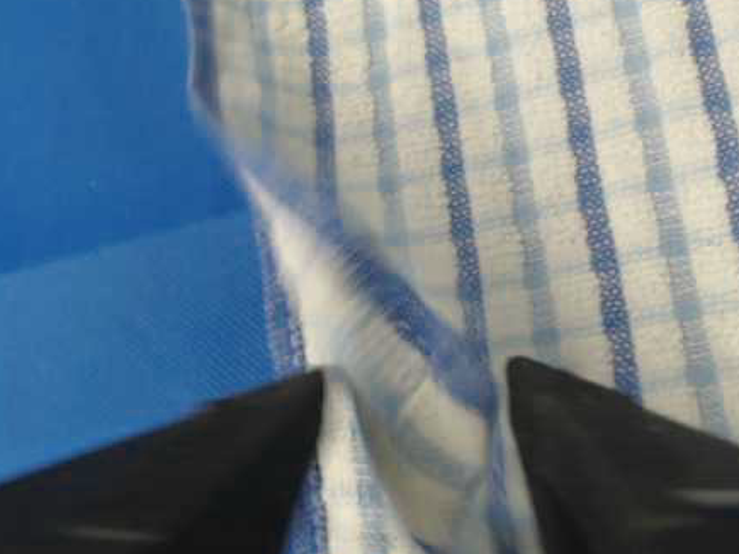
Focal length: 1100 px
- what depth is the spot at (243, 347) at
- roughly 21.8 cm
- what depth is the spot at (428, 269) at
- roughly 21.2 cm
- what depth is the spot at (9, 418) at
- roughly 23.4 cm
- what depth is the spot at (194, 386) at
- roughly 22.0 cm
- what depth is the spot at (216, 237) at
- roughly 22.9 cm
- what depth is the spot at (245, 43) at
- roughly 24.3 cm
